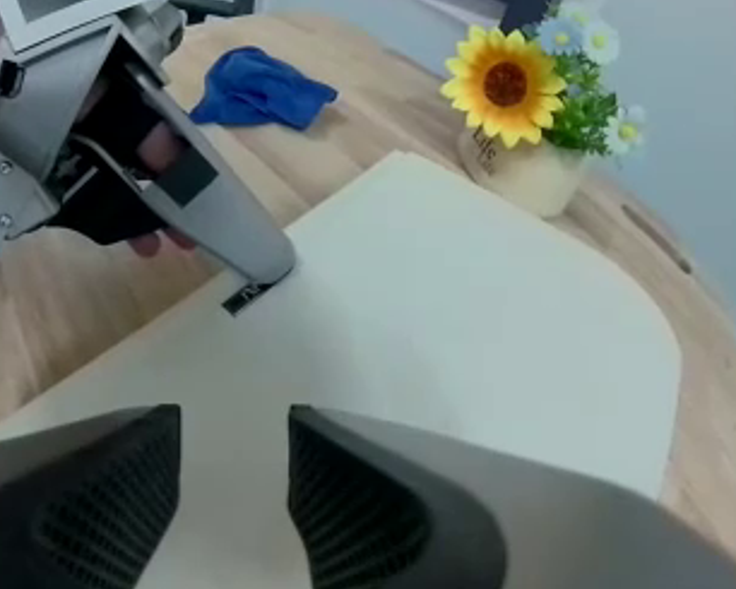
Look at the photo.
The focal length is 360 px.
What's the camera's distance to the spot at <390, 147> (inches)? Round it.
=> The distance between the lens and the spot at <390, 147> is 14 in.
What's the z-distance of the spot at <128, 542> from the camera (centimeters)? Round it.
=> The spot at <128, 542> has a depth from the camera of 7 cm.
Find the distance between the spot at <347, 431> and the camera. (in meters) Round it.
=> In this image, the depth of the spot at <347, 431> is roughly 0.10 m.
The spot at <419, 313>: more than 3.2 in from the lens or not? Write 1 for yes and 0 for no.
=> 1
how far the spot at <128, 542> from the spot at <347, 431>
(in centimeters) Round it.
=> The distance of the spot at <128, 542> from the spot at <347, 431> is about 6 cm.
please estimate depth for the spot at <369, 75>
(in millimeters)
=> The estimated depth of the spot at <369, 75> from the camera is 441 mm.
